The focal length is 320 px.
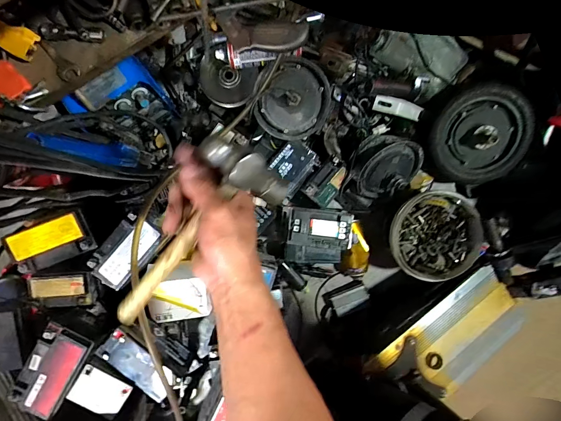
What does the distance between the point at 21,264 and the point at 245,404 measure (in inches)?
21.96

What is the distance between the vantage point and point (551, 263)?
798 millimetres

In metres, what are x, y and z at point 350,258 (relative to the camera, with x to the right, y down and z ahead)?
(0.180, 0.123, 0.831)

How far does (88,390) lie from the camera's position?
1.865ft

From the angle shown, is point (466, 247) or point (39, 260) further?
point (466, 247)

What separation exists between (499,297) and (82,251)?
0.916m

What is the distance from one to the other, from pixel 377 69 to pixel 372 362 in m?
0.674

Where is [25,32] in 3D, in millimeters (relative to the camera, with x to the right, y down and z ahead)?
(-349, -244, 444)

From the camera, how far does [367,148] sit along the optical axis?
0.772 metres

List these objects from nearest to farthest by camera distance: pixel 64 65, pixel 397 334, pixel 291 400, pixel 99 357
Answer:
pixel 291 400 → pixel 64 65 → pixel 99 357 → pixel 397 334

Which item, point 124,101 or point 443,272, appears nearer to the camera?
point 124,101

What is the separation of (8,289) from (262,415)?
0.674 metres

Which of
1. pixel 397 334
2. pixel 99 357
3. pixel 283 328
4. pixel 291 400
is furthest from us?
pixel 397 334

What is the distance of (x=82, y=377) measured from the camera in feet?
1.860

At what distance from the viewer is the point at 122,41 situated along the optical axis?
18.90 inches

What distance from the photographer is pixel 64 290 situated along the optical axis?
61.6 cm

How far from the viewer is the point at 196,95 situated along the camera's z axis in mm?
821

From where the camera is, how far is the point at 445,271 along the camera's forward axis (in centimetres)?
78.3

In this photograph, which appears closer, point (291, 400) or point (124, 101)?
point (291, 400)

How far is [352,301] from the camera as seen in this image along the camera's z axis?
86.7 cm

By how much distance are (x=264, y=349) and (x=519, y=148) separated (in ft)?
2.634

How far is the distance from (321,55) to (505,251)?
2.016ft

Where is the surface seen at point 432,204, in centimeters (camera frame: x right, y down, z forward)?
(36.5, -1.3, 77.7)
